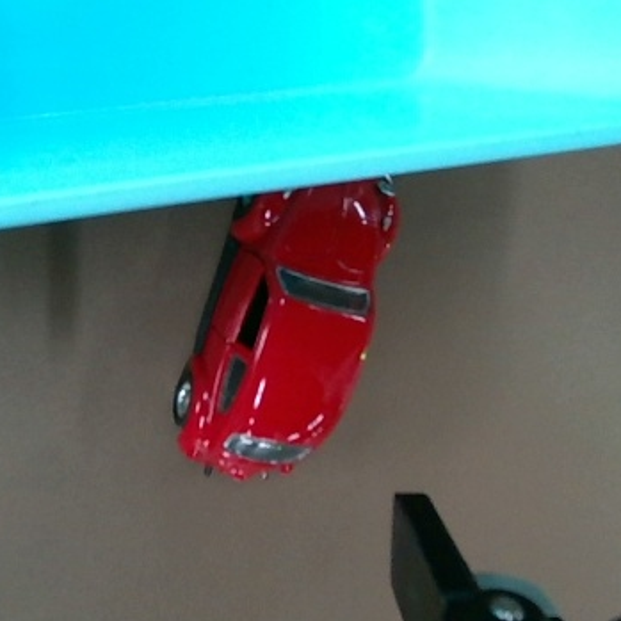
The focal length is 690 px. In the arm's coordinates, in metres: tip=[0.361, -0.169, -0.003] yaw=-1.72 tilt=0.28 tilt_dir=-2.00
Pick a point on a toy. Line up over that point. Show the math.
Toy: at (267, 379)
Going straight down, the gripper lands at: (163, 425)
Gap right in the image ≈ 0.024 m
Gap up in the image ≈ 0.023 m
Image right, in the arm's axes = (cos(yaw), sin(yaw)) = (cos(-1.72), sin(-1.72)) = (-0.149, -0.989)
Image up, in the arm's axes = (-sin(yaw), cos(yaw)) = (0.989, -0.149)
Move = gap right * image right + gap up * image up = 0.024 * (-0.149, -0.989) + 0.023 * (0.989, -0.149) = (0.019, -0.027) m
Target = tip + move = (0.361, -0.169) + (0.019, -0.027) = (0.380, -0.196) m
Length of the move = sqrt(0.019^2 + (-0.027)^2) = 0.033 m
Already lined up (within 0.02 m)? 0.033 >= 0.02, so no
